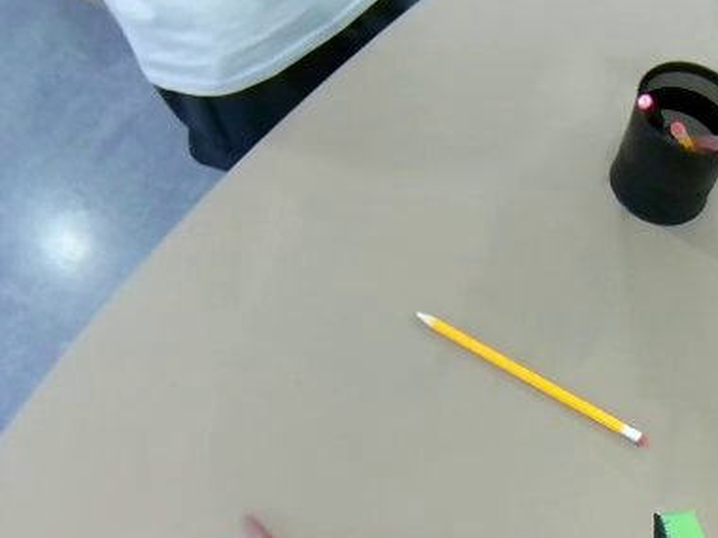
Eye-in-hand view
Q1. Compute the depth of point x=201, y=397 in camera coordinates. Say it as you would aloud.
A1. Four hundred ninety millimetres

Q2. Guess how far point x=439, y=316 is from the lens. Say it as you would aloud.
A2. Four hundred ninety-one millimetres

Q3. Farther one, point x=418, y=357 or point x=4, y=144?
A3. Point x=4, y=144

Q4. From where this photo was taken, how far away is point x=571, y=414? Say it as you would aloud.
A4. Four hundred forty-five millimetres

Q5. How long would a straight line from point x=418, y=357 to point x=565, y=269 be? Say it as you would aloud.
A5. One hundred twenty-nine millimetres

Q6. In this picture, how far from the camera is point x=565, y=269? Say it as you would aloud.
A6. Four hundred ninety-three millimetres

